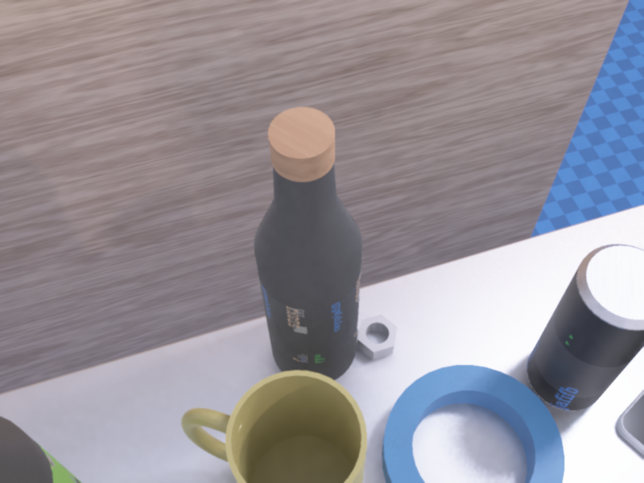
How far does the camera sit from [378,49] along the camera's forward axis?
677mm

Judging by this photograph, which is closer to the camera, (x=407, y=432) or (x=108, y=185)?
(x=407, y=432)

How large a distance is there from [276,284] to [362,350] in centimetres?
14.4

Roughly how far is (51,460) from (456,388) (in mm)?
251

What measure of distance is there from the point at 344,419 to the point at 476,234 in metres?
0.655

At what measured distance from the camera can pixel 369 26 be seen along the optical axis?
65.1 cm

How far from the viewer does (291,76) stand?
0.670 meters

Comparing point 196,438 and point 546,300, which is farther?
point 546,300

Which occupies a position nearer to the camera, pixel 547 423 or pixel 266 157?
pixel 547 423

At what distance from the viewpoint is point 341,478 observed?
474 mm

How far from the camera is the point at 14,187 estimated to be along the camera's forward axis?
2.217 feet

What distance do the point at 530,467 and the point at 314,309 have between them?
18.1cm

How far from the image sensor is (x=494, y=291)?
21.59 inches

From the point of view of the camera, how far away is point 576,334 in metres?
0.420

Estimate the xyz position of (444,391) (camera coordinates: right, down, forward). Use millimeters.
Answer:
(80, 98, 483)

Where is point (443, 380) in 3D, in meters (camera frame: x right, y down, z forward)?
(0.079, 0.091, 0.487)

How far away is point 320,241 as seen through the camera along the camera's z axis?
0.376m
